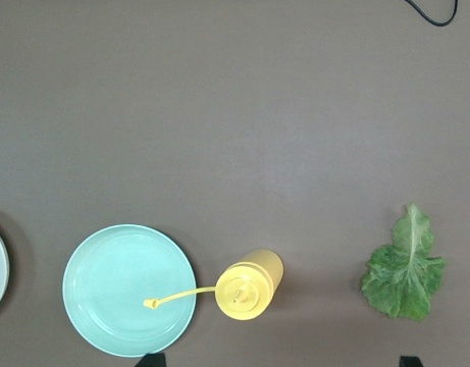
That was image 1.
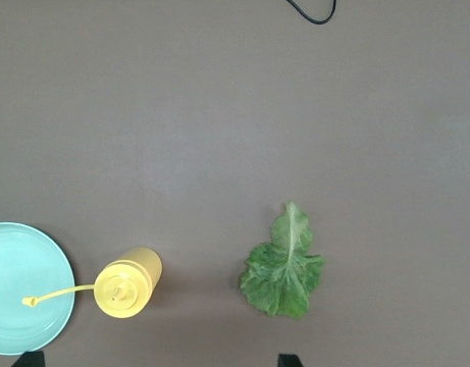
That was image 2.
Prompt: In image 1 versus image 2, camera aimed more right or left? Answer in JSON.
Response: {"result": "left"}

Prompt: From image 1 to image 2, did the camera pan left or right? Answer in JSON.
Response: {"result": "right"}

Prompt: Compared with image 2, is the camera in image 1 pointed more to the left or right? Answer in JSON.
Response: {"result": "left"}

